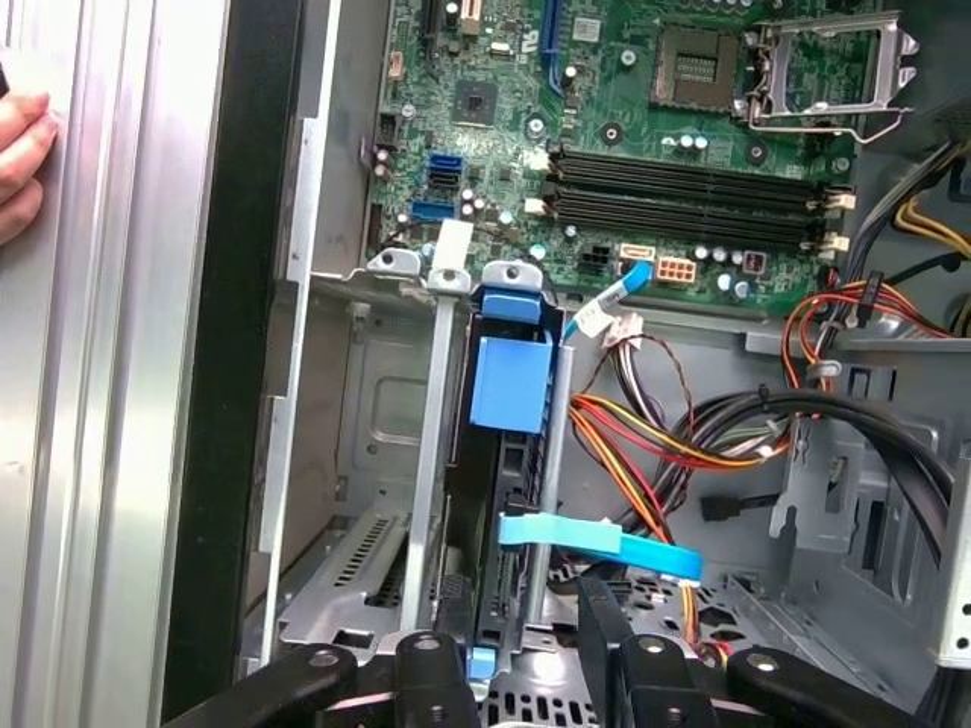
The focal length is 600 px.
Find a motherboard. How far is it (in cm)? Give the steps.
Location: (574, 128)
Edge pixels: (378, 118), (853, 161)
Size in pixels = √((853 − 378)² + (161 − 118)²) = 477 px
Actual size ≈ 24.5 cm
Distance from the camera = focal length × actual size ÷ size in pixels = 600 × 24.5 ÷ 477 = 30.8 cm
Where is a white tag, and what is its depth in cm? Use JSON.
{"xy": [457, 234], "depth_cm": 25.6}
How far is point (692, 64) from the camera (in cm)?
30.6
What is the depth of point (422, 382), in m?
0.33
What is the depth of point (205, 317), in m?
0.16
